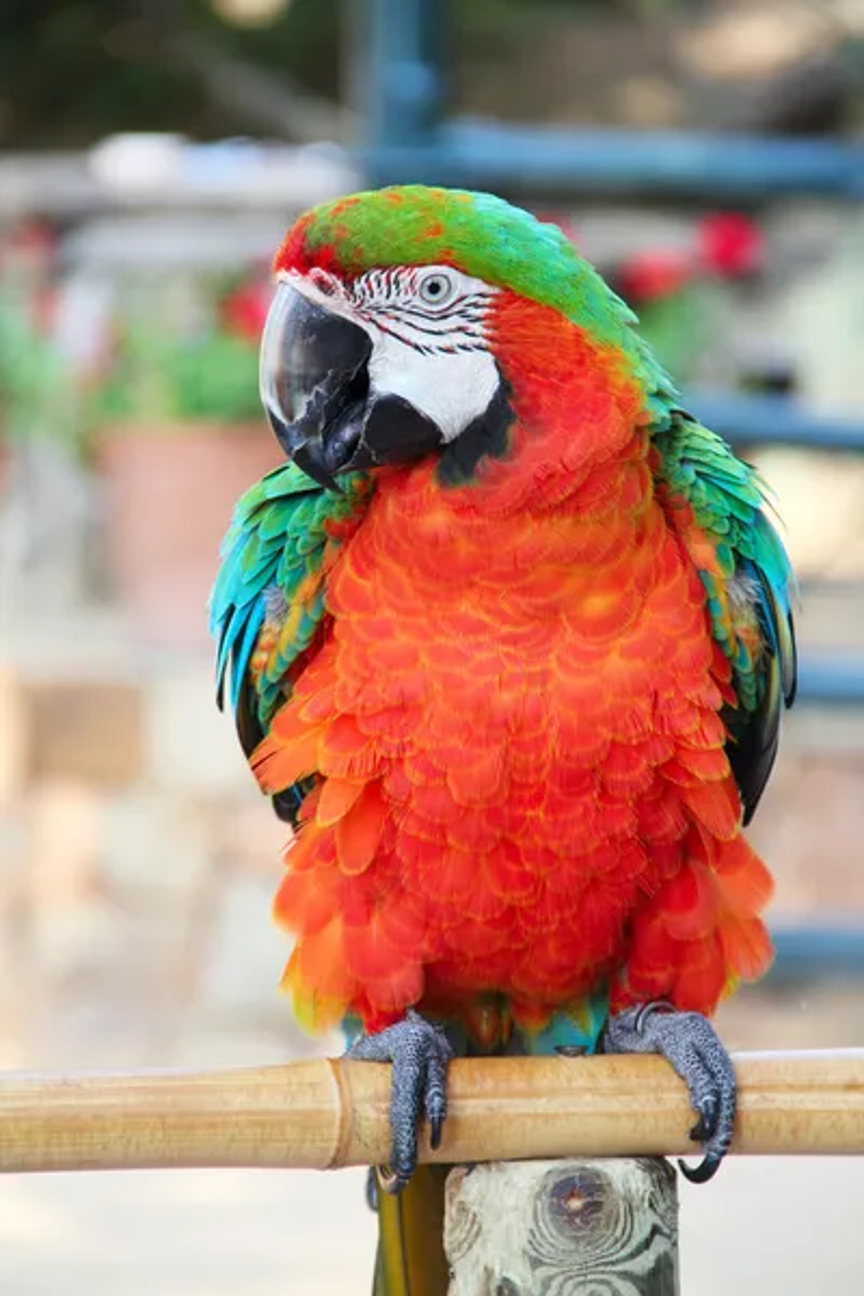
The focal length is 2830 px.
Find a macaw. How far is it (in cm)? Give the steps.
Position in the image: (497, 662)
Opposite edges: (420, 186), (696, 1171)
Span in pixels = sqrt((696 - 420)^2 + (1171 - 186)^2) = 1023 px
Real span: about 33.0 cm
Distance = focal length * real span / span in pixels = 2830 * 33.0 / 1023 = 91.3 cm
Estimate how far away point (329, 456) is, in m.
0.871
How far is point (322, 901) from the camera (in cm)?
93.2
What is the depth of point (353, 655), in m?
0.924
